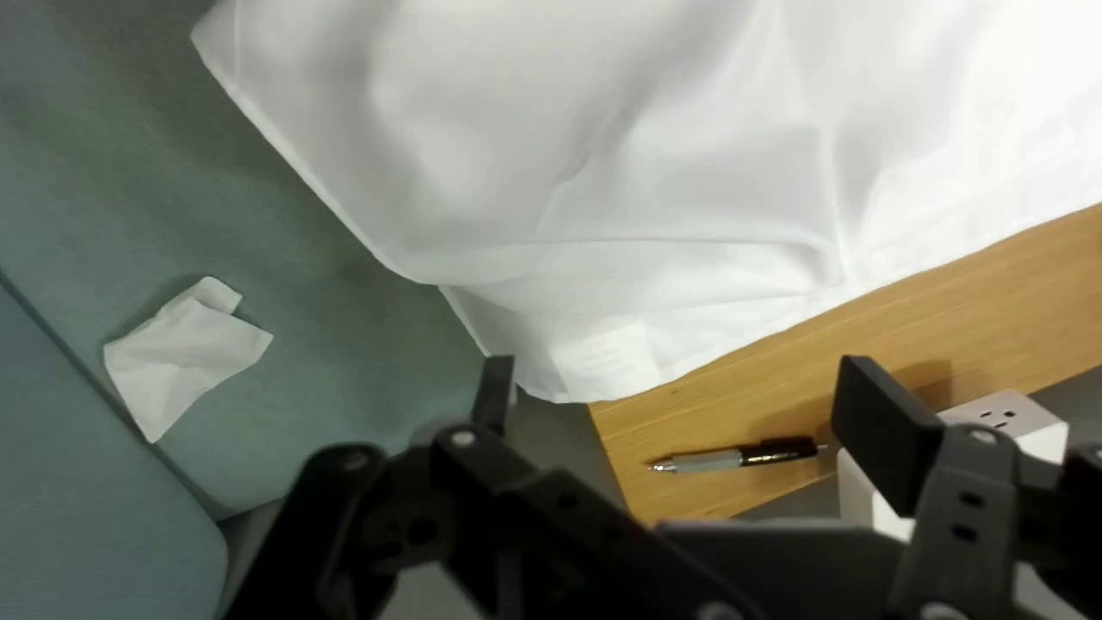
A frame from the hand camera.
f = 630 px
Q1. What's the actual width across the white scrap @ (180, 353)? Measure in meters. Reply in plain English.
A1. Edge to edge, the white scrap @ (180, 353) spans 0.127 meters.

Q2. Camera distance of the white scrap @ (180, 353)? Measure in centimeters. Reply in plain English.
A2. In camera coordinates, the white scrap @ (180, 353) has a depth of 60.1 centimeters.

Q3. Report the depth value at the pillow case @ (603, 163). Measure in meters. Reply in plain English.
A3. The z-distance from the camera to the pillow case @ (603, 163) is 0.326 meters.

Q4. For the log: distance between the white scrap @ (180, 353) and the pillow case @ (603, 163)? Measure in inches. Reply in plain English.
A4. The pillow case @ (603, 163) lies at a distance from the white scrap @ (180, 353) of about 19.1 inches.

